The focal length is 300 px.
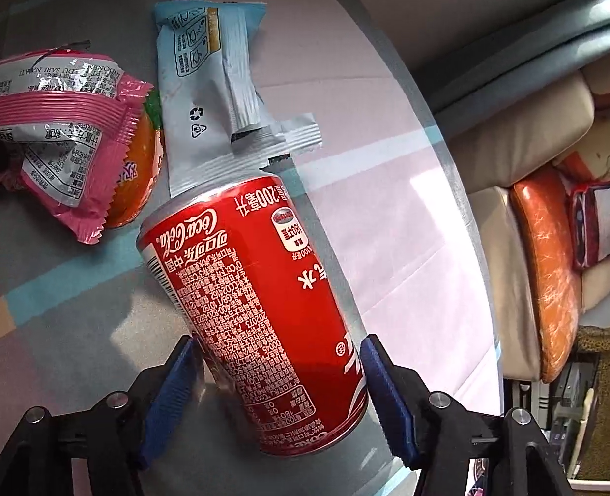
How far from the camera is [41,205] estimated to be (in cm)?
9.4

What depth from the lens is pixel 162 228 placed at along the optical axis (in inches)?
3.03

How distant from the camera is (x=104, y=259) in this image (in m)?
0.11

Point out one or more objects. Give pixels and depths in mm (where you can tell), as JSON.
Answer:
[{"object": "red pouch", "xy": [609, 224]}, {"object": "red cola can", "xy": [255, 302], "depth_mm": 81}, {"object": "orange jelly cup", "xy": [137, 179], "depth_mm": 110}]

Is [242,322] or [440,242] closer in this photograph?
[242,322]

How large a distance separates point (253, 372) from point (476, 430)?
0.225ft

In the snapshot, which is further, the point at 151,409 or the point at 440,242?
the point at 440,242

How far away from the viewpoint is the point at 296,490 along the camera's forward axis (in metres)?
0.13

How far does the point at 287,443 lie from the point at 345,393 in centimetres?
2.6

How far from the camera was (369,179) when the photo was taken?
0.605 ft

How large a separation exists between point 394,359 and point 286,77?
187 millimetres

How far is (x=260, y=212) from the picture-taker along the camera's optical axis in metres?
0.08

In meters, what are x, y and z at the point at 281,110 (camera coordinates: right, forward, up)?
(-0.012, 0.162, 0.079)

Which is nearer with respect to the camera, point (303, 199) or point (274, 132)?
point (274, 132)

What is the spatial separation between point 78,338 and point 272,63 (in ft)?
0.61

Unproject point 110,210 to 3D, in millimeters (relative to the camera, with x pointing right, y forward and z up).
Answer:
(-80, 106, 17)

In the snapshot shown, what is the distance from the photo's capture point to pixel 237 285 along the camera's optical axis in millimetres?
80

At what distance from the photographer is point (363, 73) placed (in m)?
0.20
